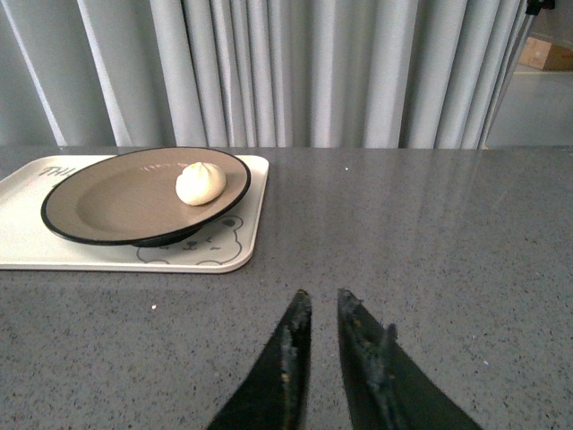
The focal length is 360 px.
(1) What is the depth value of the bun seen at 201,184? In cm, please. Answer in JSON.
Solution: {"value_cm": 40.7}
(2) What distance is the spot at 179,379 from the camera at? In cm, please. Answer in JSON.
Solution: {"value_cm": 26.2}
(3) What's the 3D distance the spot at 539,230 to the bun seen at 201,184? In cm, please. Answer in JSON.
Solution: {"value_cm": 39.9}
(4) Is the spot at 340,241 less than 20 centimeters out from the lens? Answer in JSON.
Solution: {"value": false}
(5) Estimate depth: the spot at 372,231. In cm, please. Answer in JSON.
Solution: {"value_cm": 42.2}
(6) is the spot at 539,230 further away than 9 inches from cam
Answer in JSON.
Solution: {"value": true}
